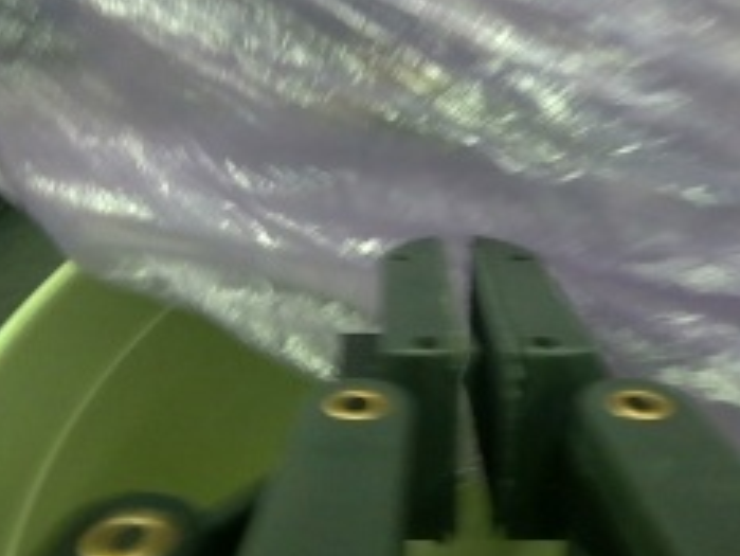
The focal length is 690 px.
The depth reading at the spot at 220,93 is 5 in.
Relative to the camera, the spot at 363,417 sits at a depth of 3 in.
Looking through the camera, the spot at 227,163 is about 5 in away.
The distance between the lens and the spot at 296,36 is 5 in.
